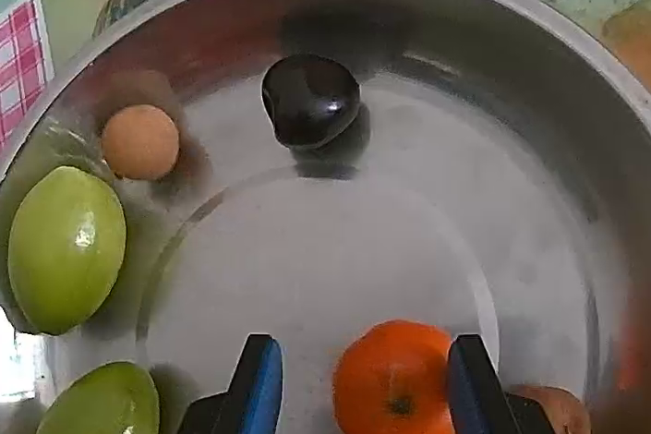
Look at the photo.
Question: If the picture loses rows of pixels from its bottom, does the orange near (390, 381) outlast the dark cherry near (313, 99)?
Answer: No.

Question: Relative to the metal bowl near (508, 190), is steering to the left a move away from or toward it?
Answer: Away from.

